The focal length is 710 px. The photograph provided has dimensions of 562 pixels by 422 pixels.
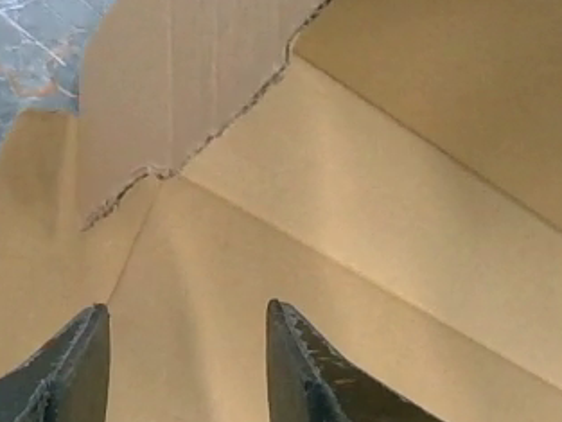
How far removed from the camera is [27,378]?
9.8 centimetres

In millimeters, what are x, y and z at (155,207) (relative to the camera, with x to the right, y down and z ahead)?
(-41, -1, 228)

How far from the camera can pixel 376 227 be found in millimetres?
268

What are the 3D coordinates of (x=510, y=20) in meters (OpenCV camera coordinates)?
(0.065, -0.055, 0.213)

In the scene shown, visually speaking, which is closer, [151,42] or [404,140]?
[151,42]

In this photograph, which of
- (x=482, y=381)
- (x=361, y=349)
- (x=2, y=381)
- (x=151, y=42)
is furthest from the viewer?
(x=482, y=381)

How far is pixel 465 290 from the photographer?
0.284m

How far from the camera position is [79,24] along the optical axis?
0.841 ft

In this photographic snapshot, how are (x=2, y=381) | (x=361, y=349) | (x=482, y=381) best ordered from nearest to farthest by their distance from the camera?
1. (x=2, y=381)
2. (x=361, y=349)
3. (x=482, y=381)

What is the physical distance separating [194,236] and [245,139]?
40mm

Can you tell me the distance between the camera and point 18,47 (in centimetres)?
24.0

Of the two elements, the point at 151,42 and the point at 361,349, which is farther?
the point at 361,349

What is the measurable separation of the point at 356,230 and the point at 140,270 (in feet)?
0.276

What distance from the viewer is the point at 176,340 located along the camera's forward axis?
223mm

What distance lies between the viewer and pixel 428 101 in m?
0.260

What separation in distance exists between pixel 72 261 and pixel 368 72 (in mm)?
122

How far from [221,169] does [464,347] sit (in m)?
0.119

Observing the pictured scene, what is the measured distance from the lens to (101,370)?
12.9cm

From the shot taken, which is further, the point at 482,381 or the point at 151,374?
the point at 482,381

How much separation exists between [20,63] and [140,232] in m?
0.076

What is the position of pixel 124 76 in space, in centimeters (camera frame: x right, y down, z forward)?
(-4.5, -3.9, 20.1)

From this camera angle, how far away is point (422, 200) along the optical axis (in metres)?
0.279
